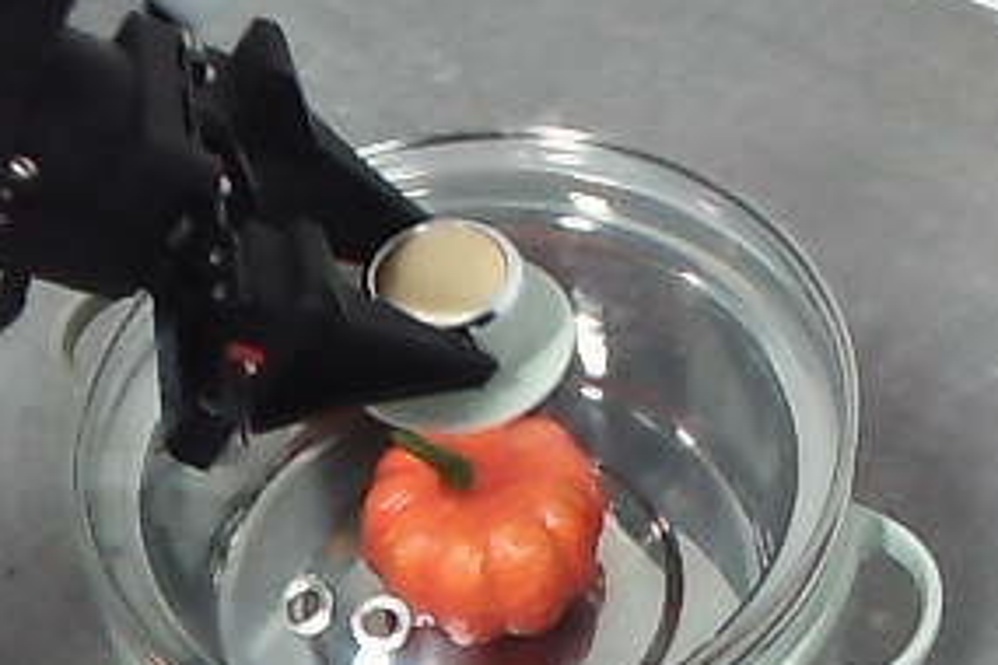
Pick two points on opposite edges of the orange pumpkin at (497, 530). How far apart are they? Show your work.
True size ≈ 7.9 cm
Edges: (364, 549), (603, 516)
Size in the image = √((603 − 364)² + (549 − 516)²) = 241 px
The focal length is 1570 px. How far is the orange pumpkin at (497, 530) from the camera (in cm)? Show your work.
Depth = focal length × true size / size in the image = 1570 × 7.9 / 241 = 51.5 cm
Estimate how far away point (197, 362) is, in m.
0.403
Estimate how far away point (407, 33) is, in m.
0.818
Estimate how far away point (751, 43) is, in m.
0.818
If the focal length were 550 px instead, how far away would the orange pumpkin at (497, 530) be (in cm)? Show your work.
Depth = focal length × true size / size in the image = 550 × 7.9 / 241 = 18.0 cm
